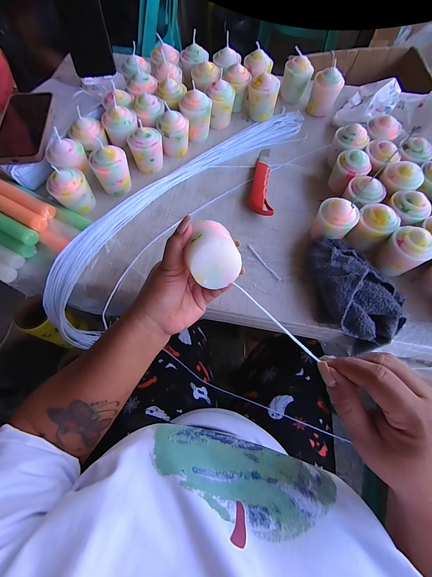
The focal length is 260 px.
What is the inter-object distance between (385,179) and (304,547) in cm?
48.0

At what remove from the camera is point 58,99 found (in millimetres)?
474

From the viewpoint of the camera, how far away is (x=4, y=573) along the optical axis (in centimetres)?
14.2

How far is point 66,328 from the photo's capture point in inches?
17.09

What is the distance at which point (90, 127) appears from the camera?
430 mm

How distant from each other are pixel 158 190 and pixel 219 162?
13.7 cm

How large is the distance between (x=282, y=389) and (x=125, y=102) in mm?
594

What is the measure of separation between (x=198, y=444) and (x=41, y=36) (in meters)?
1.551

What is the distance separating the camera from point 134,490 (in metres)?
0.186

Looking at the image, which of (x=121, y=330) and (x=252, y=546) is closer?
(x=252, y=546)

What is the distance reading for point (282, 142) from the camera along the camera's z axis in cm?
52.3

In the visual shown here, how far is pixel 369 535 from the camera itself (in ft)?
0.646

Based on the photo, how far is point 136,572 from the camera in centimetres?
15.3

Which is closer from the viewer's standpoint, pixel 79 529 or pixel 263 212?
pixel 79 529

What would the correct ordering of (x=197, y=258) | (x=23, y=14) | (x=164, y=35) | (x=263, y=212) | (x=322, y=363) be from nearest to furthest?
(x=322, y=363) → (x=197, y=258) → (x=263, y=212) → (x=23, y=14) → (x=164, y=35)

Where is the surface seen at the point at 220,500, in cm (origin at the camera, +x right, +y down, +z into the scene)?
(0.3, 16.0, 19.7)

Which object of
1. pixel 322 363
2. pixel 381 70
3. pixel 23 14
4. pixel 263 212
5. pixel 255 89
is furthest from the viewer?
pixel 23 14

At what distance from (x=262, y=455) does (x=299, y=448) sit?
0.711ft

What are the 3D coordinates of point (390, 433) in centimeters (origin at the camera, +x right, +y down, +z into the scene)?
(12.0, 10.0, 17.9)

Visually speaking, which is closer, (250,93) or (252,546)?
(252,546)

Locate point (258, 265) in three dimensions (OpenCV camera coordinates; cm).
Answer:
(6.7, -3.6, 41.1)

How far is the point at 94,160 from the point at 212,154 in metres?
0.214

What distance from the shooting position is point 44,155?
427 mm
